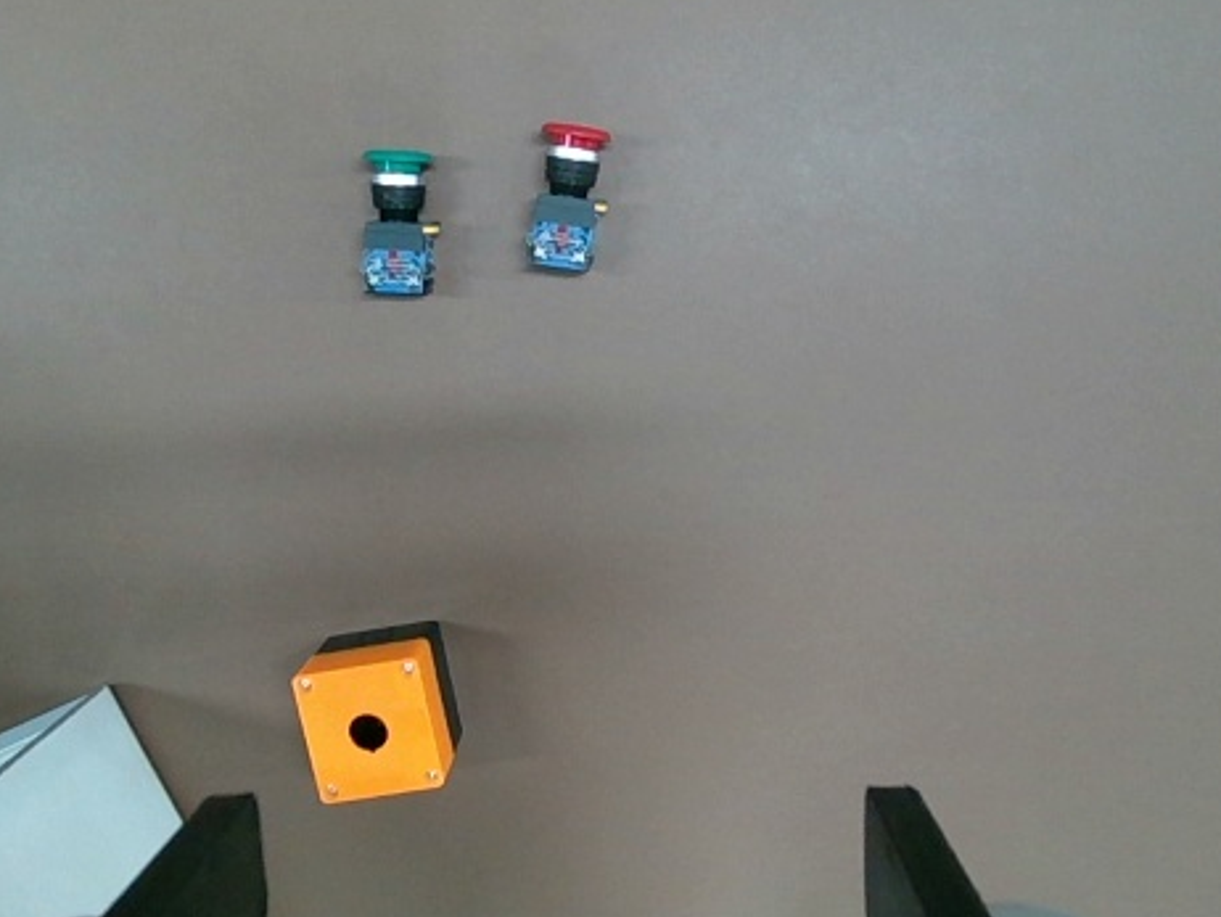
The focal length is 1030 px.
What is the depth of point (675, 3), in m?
0.561
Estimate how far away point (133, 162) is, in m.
0.580
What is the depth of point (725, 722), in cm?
63.4
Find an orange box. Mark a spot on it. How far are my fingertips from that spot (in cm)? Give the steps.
Where the fingertips would meet: pixel (565, 807), depth ≈ 16.4 cm
Orange box: pixel (376, 696), depth ≈ 57.0 cm
Forward = object depth − fingertip depth = 57.0 − 16.4 = 40.6 cm
Right of the fingertips ≈ -13.2 cm
Down from the fingertips ≈ 8.6 cm
Straight-line distance = √(forward² + right² + down²) = √(40.6² + (-13.2)² + 8.6²) = 43.5 cm
